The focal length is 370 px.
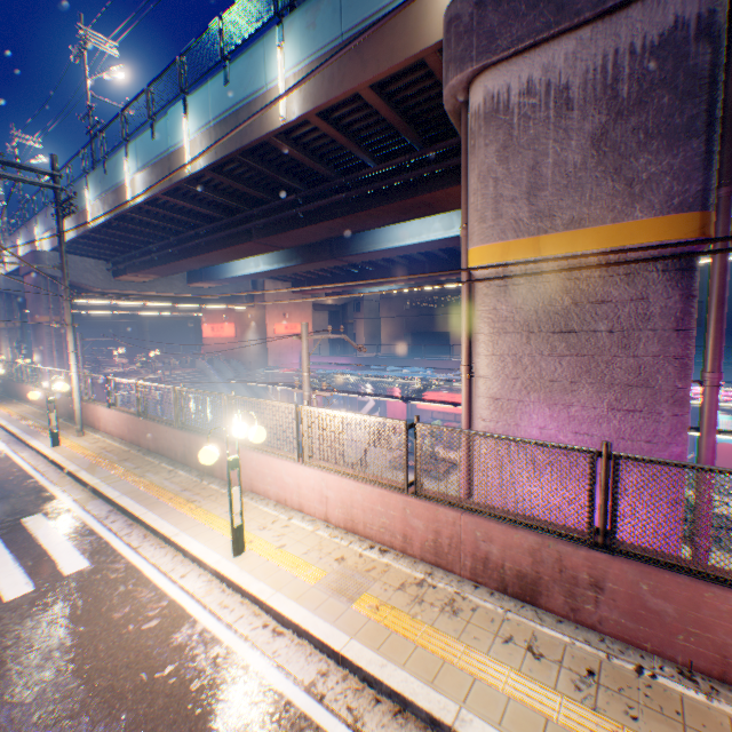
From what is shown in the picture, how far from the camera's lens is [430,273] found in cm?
445

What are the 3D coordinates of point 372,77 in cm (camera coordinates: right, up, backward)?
(14, 648, -821)

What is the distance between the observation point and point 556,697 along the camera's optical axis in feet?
11.9

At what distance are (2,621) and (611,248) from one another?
1001 cm

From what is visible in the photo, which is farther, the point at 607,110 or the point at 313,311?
the point at 313,311

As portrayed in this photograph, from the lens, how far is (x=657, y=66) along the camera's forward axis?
15.7 ft

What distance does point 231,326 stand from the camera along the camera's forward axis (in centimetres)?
4047

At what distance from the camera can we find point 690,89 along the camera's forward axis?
15.2 ft

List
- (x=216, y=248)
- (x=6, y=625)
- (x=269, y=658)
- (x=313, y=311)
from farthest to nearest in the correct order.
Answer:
(x=313, y=311), (x=216, y=248), (x=6, y=625), (x=269, y=658)

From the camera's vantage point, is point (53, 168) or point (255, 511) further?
point (53, 168)

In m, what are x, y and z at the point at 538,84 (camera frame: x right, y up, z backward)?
(2.64, 4.32, -5.61)

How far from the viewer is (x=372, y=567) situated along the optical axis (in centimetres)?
570

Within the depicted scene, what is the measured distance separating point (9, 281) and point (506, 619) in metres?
44.5

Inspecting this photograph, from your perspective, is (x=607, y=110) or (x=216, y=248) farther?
(x=216, y=248)

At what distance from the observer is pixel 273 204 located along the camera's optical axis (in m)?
15.1

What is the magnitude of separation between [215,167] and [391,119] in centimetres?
689

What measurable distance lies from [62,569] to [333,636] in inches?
199

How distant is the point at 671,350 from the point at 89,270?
104 ft

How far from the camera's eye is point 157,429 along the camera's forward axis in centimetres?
1115

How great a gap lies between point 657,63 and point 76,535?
1222cm

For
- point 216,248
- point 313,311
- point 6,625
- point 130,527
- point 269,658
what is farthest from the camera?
point 313,311

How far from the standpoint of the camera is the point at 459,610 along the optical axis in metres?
4.80

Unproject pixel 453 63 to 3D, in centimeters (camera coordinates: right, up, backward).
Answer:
(151, 522, -631)
